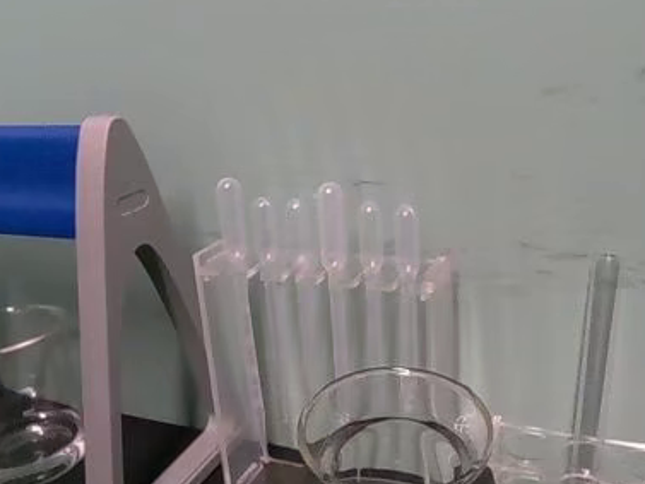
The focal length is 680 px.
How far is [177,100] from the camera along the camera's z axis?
479mm

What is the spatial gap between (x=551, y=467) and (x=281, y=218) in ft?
0.785

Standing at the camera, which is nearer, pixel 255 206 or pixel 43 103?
pixel 255 206

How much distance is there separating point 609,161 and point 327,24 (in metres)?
0.185

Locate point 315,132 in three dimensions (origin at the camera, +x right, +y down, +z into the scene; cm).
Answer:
(-0.4, -7.0, 44.1)

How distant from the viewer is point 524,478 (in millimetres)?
435

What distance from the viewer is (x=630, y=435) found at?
1.342ft

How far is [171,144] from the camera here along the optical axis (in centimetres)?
49.3

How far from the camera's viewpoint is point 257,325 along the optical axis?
48.5cm

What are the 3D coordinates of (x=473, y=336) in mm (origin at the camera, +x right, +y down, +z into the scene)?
(99, 62, 437)

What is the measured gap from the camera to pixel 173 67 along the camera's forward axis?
18.58 inches

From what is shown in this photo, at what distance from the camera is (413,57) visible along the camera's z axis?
0.397 m

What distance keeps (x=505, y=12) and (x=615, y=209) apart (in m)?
0.125

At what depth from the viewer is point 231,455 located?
0.469 meters

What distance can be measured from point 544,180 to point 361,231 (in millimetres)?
110

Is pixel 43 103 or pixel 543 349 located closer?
pixel 543 349

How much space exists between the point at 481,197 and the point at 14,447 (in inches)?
15.10

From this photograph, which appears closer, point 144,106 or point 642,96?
point 642,96

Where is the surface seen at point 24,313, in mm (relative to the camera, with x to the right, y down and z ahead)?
(-237, 58, 548)

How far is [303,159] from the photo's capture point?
0.451 m

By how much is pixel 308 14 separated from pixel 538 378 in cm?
27.1
